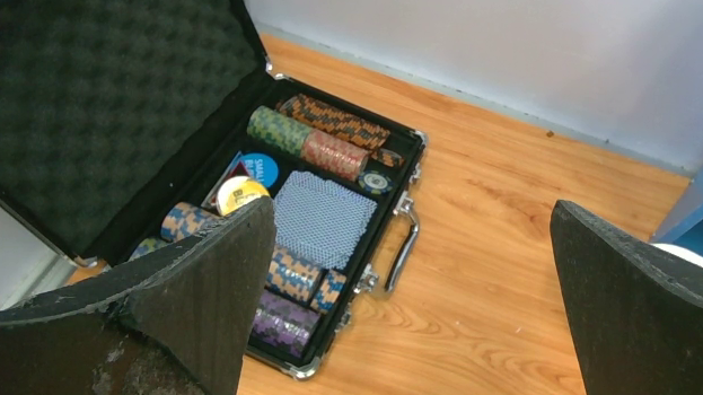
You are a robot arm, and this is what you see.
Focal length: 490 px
Question: lateral offset of the black case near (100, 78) from the gripper fingers? Roughly is fine.
Answer: 11 inches left

Question: Would the black case remain out ahead of the end effector after it moves 4 inches forward? Return a boolean.
Answer: True

